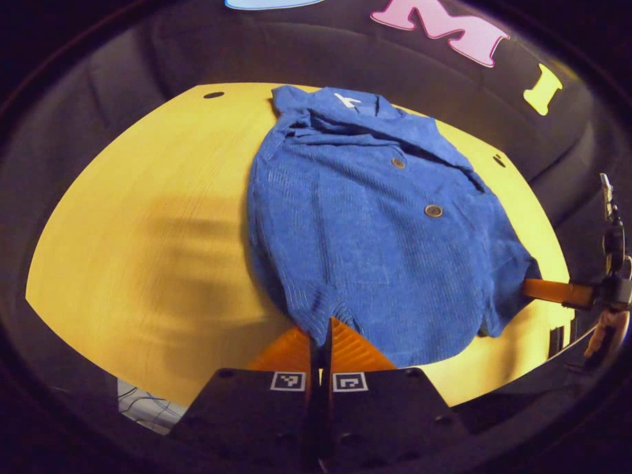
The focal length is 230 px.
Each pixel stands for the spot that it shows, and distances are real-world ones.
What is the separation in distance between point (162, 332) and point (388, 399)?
19.2cm

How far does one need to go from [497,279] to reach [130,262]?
17.23 inches

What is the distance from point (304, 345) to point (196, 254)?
5.88 inches

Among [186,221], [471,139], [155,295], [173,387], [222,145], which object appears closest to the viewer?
[173,387]

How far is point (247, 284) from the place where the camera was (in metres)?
0.187

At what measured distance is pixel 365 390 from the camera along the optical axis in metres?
0.062

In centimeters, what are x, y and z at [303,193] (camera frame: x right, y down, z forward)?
(-1.4, -5.8, 25.1)

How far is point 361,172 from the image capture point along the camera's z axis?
0.900ft

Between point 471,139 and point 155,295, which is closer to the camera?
point 155,295

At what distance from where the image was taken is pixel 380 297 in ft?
0.627

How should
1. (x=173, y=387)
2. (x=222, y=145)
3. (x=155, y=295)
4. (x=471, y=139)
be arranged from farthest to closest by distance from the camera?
1. (x=471, y=139)
2. (x=222, y=145)
3. (x=155, y=295)
4. (x=173, y=387)

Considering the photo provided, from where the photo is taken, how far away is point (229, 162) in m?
0.271

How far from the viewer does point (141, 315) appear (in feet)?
0.492

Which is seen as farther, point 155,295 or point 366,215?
point 366,215

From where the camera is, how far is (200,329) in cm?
15.7

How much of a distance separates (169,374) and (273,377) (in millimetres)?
145

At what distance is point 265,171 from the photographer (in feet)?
0.847

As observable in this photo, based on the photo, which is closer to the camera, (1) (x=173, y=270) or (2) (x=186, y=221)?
(1) (x=173, y=270)

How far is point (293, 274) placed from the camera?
18.2 centimetres

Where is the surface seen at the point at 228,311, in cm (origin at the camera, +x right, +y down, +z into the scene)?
(-7.5, 7.2, 17.0)

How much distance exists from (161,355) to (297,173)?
27.4 centimetres

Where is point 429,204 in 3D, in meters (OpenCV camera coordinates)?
(0.148, -0.049, 0.260)

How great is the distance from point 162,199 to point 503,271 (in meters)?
0.452
